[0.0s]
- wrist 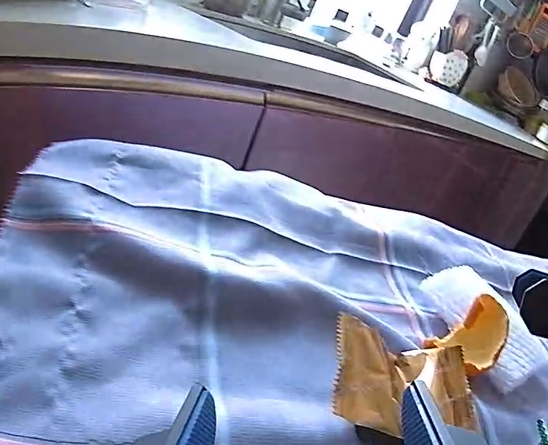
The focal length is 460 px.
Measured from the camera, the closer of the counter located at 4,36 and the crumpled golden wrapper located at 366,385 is the crumpled golden wrapper.
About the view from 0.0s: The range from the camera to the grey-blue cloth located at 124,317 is 0.231m.
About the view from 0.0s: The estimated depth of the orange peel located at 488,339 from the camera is 0.299m.
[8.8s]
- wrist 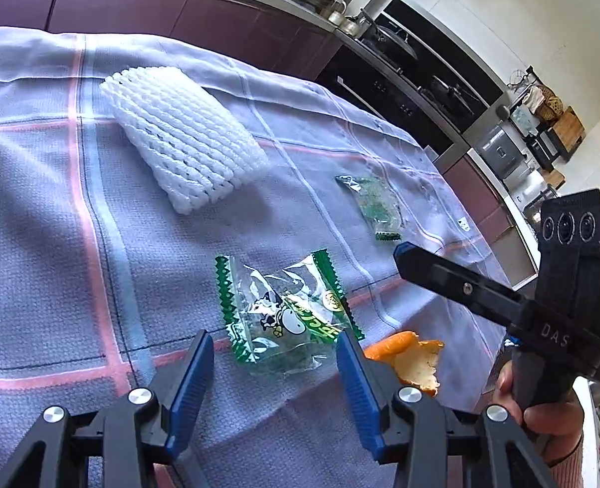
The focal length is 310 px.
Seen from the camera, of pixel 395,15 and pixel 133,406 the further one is pixel 395,15.
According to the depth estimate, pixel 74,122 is 0.142m from the camera.
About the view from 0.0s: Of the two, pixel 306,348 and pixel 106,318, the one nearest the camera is pixel 106,318.
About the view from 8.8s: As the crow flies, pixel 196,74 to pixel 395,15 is 1.914m.
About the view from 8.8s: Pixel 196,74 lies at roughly 0.248m from the camera.
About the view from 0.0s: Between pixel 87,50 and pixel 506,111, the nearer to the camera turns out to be pixel 87,50.
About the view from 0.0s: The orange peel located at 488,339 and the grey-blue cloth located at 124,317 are 0.248m apart.
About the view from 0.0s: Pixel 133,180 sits 0.347m from the camera.
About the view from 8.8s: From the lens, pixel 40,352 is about 0.076m away.
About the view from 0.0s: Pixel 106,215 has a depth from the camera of 0.287m.
